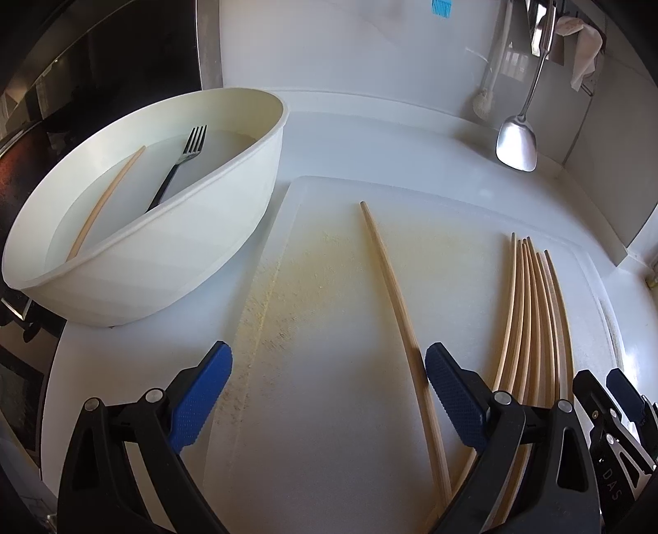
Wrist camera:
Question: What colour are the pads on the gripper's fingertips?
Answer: The pads on the gripper's fingertips are blue.

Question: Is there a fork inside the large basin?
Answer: Yes, a fork is resting inside the large basin.

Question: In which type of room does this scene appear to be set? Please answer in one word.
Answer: Kitchen

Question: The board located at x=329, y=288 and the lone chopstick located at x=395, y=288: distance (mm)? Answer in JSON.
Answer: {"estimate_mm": 38}

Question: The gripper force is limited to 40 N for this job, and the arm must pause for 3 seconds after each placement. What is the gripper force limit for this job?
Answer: The gripper force limit is 40 N.

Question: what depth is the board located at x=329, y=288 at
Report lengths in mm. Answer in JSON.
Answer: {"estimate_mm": 144}

